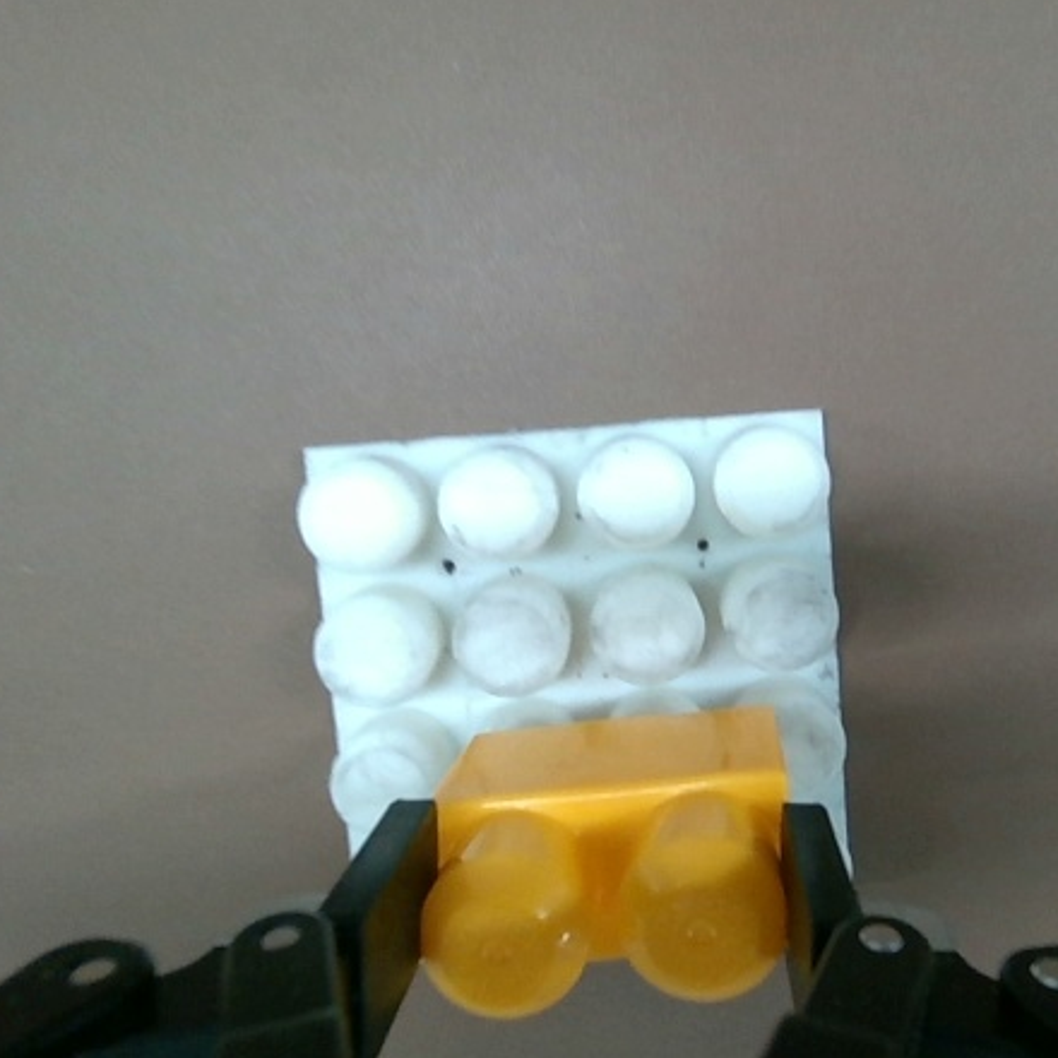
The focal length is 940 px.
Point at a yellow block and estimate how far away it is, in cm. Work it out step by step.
Pixel: (623, 835)
Endpoints: (439, 878), (777, 850)
Size in pixels = √((777 - 439)² + (878 - 850)²) = 339 px
Real size ≈ 5.2 cm
Distance = focal length · real size / size in pixels = 940 · 5.2 / 339 = 14.4 cm
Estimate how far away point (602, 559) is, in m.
0.229
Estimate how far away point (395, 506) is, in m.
0.214
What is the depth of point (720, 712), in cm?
19.0
